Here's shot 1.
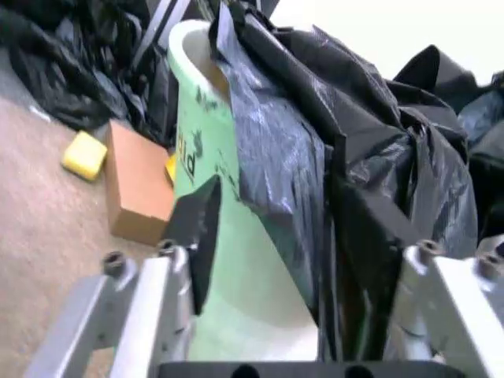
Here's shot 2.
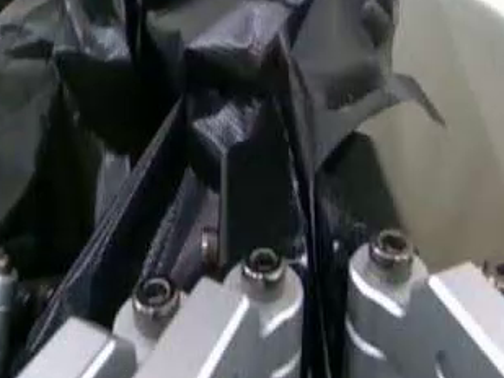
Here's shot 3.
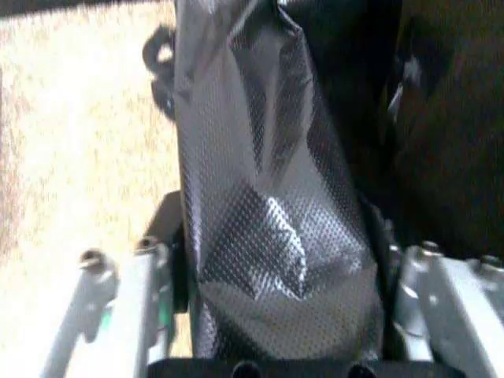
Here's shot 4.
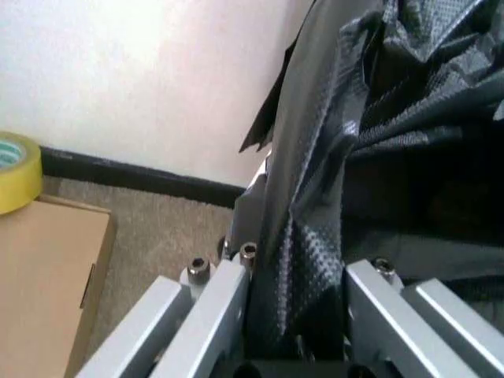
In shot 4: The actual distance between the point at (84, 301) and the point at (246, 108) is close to 12.3 inches.
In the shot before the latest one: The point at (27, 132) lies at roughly 13.0 inches from the camera.
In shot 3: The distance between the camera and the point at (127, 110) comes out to 13.8 inches.
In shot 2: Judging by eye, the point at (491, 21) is 8.2 inches from the camera.
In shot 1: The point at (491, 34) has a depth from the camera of 15.9 inches.
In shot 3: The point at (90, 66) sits 13.9 inches from the camera.
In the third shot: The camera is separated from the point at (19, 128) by 12.9 inches.
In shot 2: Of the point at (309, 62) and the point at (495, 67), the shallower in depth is the point at (309, 62).
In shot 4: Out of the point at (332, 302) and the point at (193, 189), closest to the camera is the point at (332, 302).
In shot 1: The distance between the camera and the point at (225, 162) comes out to 6.6 inches.
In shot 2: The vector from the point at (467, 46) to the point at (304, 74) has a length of 4.8 inches.
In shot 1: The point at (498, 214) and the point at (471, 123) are 5.1 inches apart.
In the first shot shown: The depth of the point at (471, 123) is 13.9 inches.
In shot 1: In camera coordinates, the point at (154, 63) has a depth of 37.1 inches.
